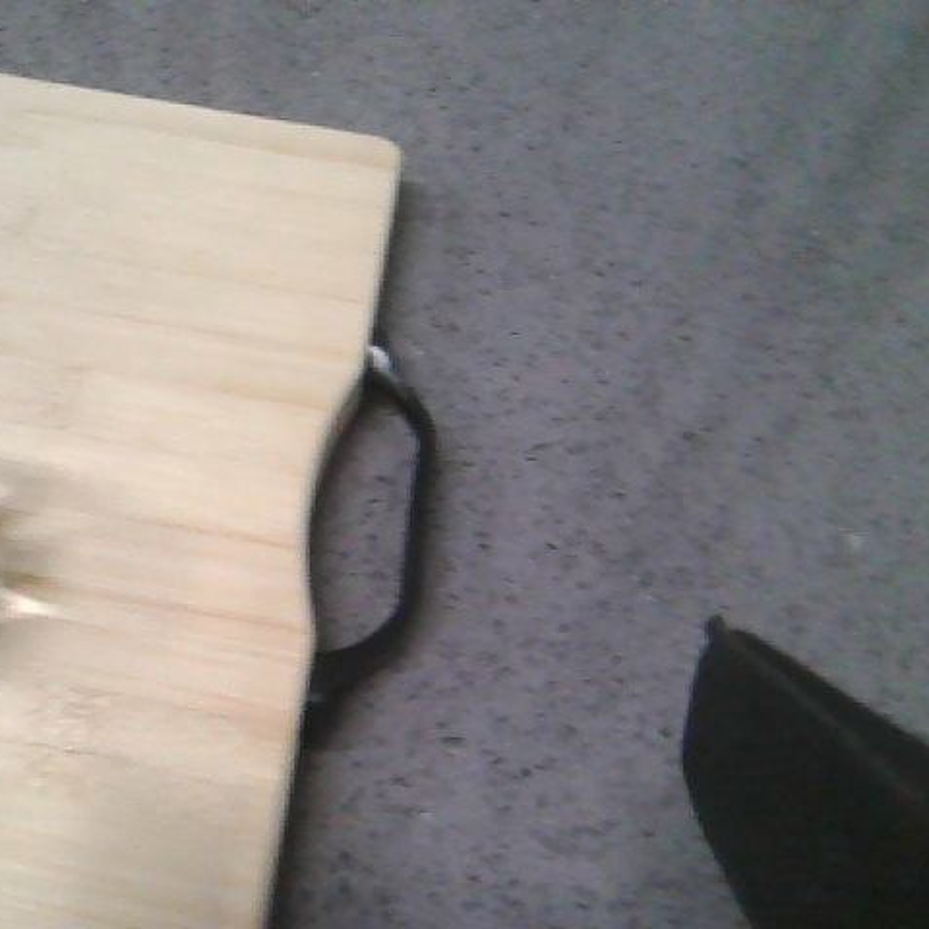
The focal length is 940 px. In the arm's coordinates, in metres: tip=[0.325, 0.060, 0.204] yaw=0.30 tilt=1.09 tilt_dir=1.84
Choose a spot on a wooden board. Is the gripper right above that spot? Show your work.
Wooden board: at (124, 281)
Going straight down, the gripper lands at: (335, 913)
Gap right in the image ~ -0.055 m
Gap up in the image ~ 0.150 m
Image right, in the arm's axes = (cos(yaw), sin(yaw)) = (cos(0.30), sin(0.30)) = (0.955, 0.296)
Image up, in the arm's axes = (-sin(yaw), cos(yaw)) = (-0.296, 0.955)
Move = gap right * image right + gap up * image up = -0.055 * (0.955, 0.296) + 0.150 * (-0.296, 0.955) = (-0.097, 0.127) m
Goal = tip + move = (0.325, 0.060) + (-0.097, 0.127) = (0.228, 0.187) m
Distance to move = sqrt((-0.097)**2 + 0.127**2) = 0.160 m
Lined up (within 0.02 m)? 0.160 >= 0.02, so no
